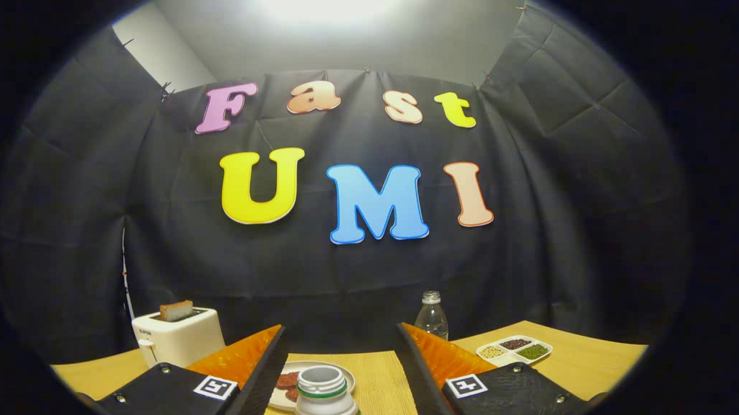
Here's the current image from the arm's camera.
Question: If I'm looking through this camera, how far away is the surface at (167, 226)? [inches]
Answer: I'd estimate 24.0 inches.

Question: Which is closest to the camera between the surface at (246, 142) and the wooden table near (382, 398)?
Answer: The wooden table near (382, 398).

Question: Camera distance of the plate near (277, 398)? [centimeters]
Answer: The depth is 24.3 centimeters.

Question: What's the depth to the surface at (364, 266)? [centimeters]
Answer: I'd estimate 73.8 centimeters.

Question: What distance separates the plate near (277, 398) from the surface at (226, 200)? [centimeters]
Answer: Around 72.0 centimeters, point to point.

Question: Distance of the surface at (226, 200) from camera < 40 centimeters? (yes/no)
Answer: no

